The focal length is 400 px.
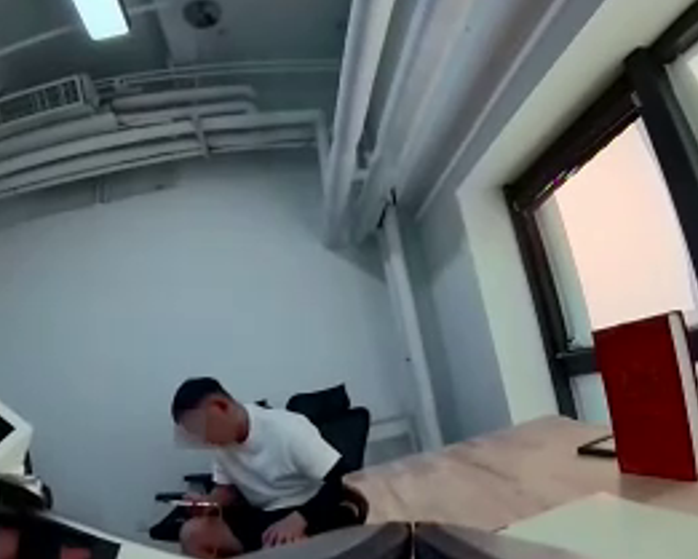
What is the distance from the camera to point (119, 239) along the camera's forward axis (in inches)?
109.69

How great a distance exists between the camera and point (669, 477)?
0.48 m

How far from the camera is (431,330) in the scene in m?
2.45

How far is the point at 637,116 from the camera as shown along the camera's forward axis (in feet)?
3.53

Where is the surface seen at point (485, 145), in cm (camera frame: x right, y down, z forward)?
(53.8, -55.0, 154.4)

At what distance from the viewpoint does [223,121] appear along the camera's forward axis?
251.5cm

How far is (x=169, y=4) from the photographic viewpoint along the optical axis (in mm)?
2066

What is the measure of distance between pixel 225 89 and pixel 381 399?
2.27 metres

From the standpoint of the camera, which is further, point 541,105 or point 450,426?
point 450,426

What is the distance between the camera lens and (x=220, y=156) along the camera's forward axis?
297.8cm

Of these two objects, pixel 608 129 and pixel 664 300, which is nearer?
pixel 664 300

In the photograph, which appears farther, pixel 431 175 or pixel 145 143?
pixel 145 143

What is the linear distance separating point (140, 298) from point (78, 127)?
3.881 ft

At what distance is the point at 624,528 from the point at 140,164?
3.07 m

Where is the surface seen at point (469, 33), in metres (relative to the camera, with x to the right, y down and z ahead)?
(0.371, -0.819, 1.196)

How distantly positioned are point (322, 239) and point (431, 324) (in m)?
0.97

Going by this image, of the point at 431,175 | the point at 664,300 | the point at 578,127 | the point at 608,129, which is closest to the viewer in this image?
the point at 664,300

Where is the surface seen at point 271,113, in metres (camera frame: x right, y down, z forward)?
(-0.510, -1.063, 2.547)

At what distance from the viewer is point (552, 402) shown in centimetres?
161.0

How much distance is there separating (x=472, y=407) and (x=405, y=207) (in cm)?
128.2

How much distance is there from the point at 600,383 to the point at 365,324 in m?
1.57

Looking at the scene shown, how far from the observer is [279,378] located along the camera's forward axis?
8.435ft

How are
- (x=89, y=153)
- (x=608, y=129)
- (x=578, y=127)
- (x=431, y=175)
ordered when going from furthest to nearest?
(x=89, y=153) → (x=431, y=175) → (x=578, y=127) → (x=608, y=129)
